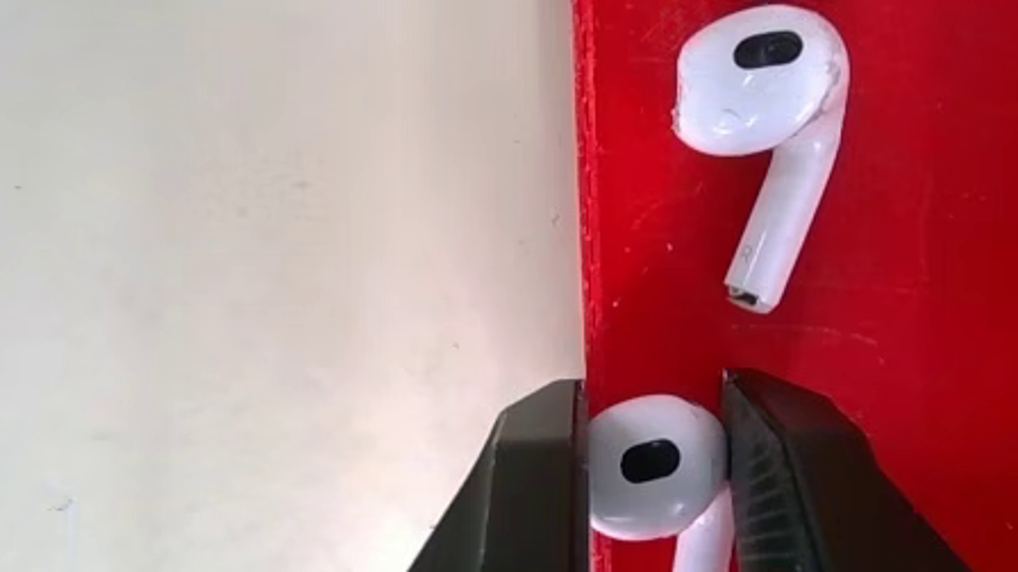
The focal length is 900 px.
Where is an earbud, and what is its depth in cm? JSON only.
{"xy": [766, 71], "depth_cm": 9.6}
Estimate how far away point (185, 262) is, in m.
0.115
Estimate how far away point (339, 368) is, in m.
0.118
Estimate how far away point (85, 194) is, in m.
0.113
